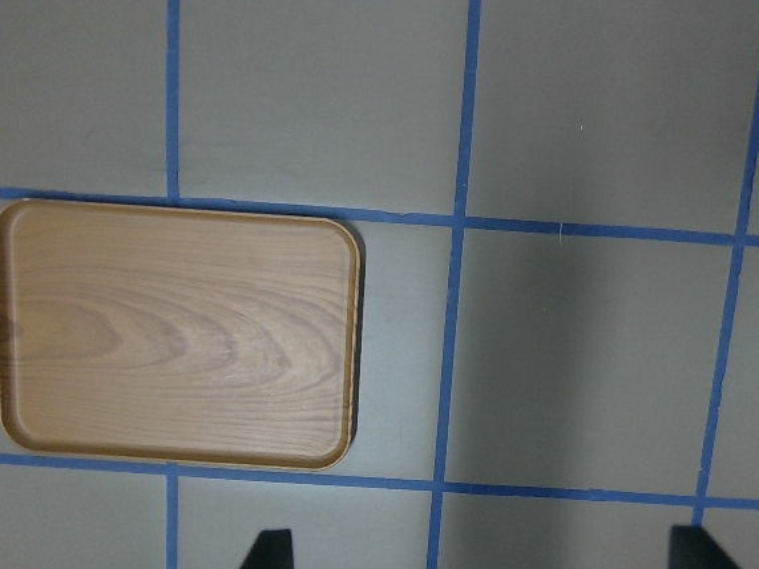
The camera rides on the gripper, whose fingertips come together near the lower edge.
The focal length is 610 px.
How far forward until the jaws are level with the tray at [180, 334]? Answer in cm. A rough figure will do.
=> 38 centimeters or so.
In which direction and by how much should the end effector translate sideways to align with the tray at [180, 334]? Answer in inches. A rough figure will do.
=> Probably 9 inches to the left.
